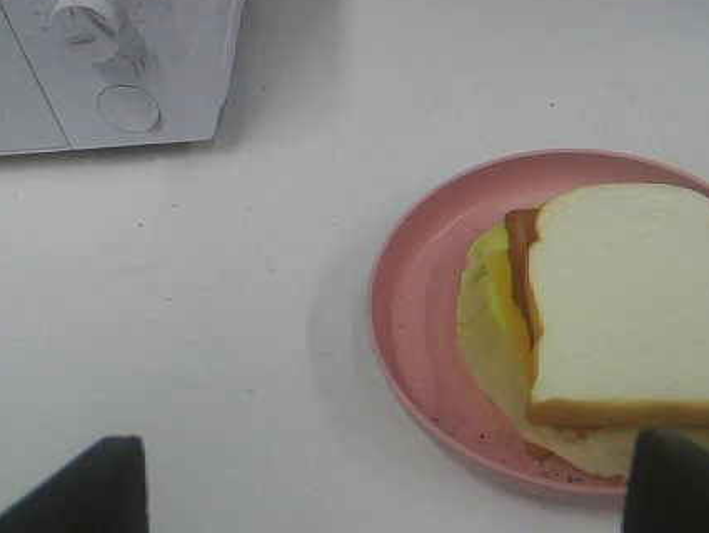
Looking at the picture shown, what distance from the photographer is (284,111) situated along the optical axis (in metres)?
0.570

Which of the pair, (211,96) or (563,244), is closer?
(563,244)

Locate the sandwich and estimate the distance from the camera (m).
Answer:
(653, 309), 0.369 m

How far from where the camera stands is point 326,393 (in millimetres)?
419

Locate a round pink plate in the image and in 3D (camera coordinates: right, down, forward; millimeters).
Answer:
(411, 301), at (30, 18, 438)

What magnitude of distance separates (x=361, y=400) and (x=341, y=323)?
5.0 cm

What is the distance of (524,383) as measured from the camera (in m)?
0.370

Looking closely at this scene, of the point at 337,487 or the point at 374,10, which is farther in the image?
the point at 374,10

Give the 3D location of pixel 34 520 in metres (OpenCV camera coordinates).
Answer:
(-0.034, 0.027, 0.092)

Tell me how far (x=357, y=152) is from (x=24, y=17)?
0.204m

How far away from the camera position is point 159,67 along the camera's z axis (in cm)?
49.0

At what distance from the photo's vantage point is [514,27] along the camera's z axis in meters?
0.604

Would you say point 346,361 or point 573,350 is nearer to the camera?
point 573,350

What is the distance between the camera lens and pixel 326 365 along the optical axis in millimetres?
430

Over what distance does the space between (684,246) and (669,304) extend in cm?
3.6

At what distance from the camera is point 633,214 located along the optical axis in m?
0.405

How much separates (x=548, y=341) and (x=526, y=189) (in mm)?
138

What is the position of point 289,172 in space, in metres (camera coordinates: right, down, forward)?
(-0.041, -0.059, 0.528)

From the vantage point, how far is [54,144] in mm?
535
